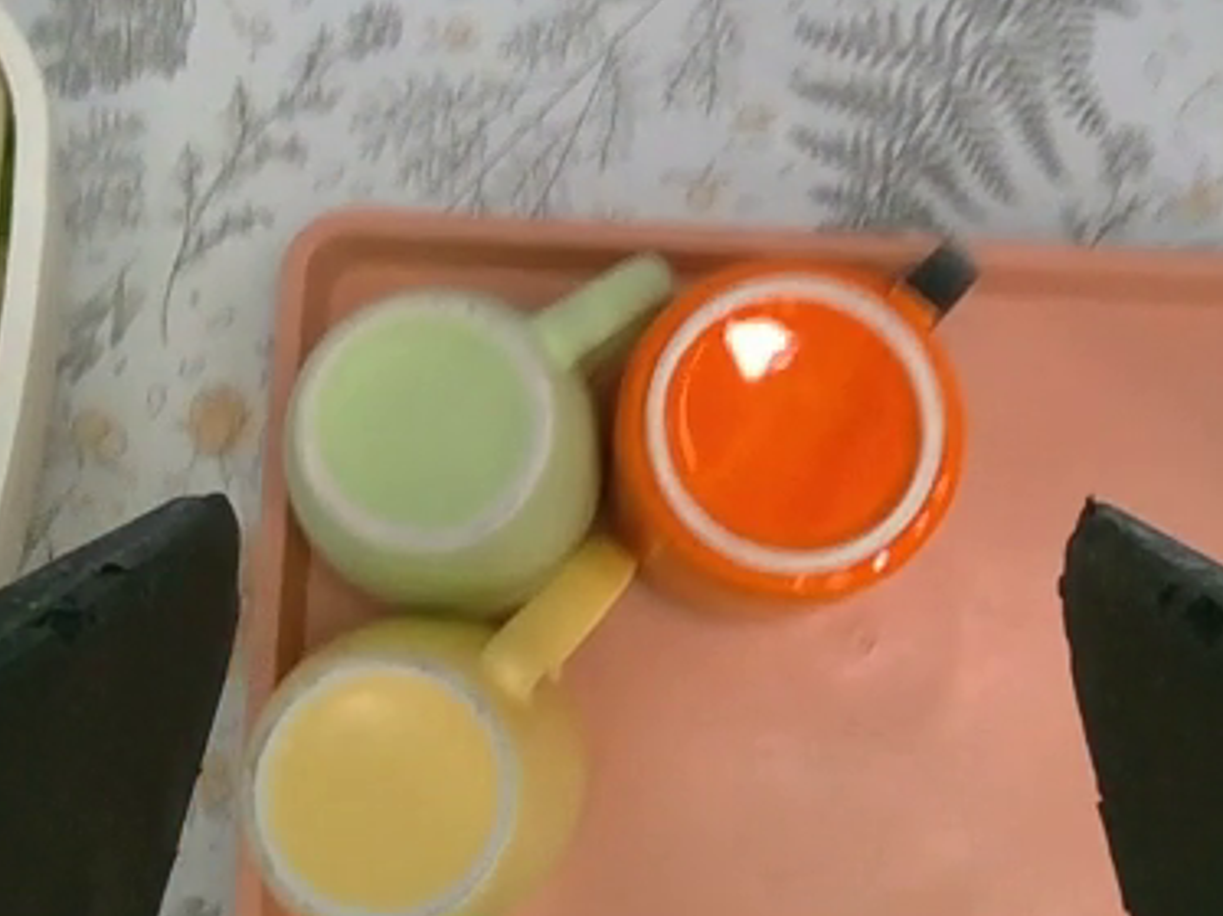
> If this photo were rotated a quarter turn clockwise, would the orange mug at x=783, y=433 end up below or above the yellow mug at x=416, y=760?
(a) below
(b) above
a
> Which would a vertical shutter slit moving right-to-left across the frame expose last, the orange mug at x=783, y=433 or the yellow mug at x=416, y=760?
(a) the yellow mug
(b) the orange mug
a
